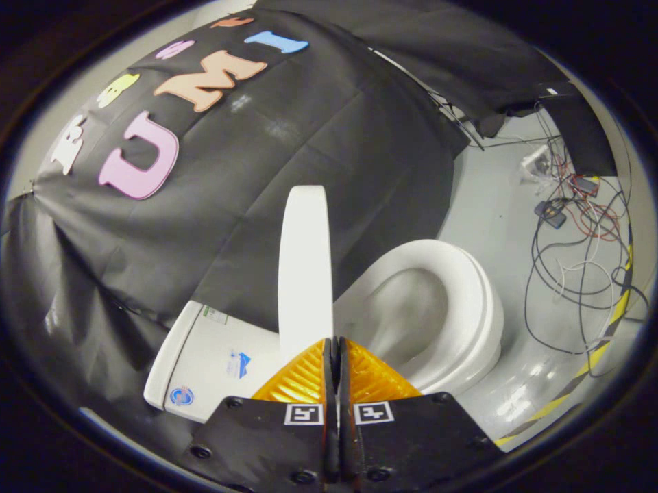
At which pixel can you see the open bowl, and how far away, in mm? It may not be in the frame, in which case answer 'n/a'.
column 405, row 315, 395 mm
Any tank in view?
Yes
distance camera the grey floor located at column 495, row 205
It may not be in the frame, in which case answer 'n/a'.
671 mm
